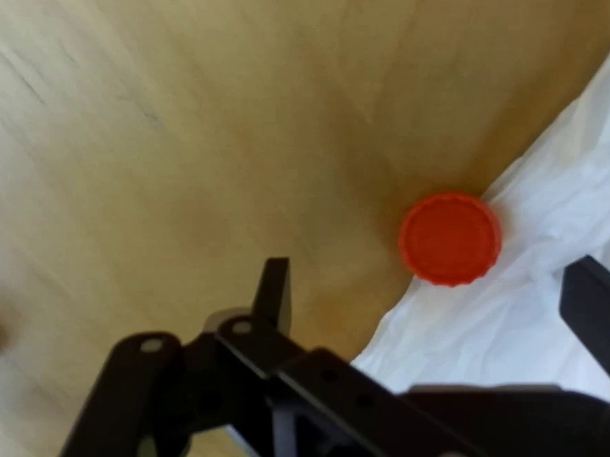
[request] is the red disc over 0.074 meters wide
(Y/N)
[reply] N
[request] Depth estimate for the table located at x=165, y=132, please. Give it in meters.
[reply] 0.153 meters
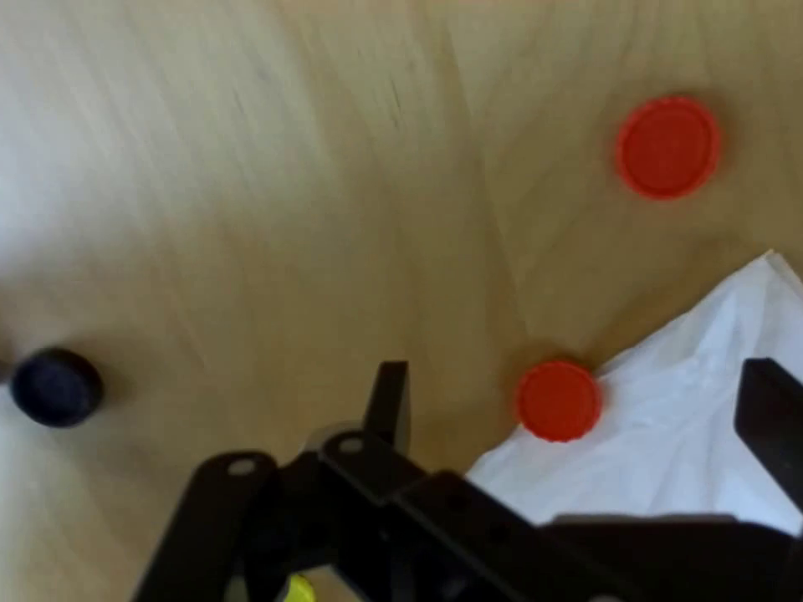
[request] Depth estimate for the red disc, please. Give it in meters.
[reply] 0.227 meters
